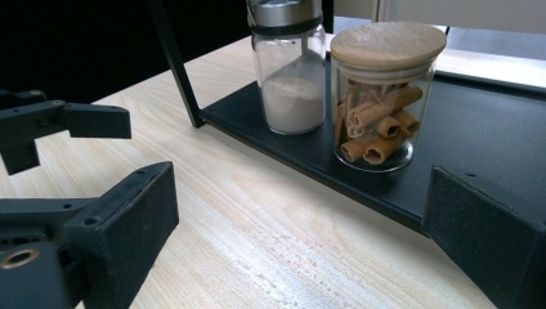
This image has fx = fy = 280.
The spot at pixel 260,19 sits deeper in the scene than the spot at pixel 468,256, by 11.1 cm.
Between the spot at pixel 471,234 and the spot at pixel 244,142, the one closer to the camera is the spot at pixel 471,234.
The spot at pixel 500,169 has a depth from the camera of 18.9 cm.
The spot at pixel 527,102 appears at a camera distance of 24.1 cm.
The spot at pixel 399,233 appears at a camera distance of 17.7 cm.
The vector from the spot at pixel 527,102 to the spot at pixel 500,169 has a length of 10.1 cm.
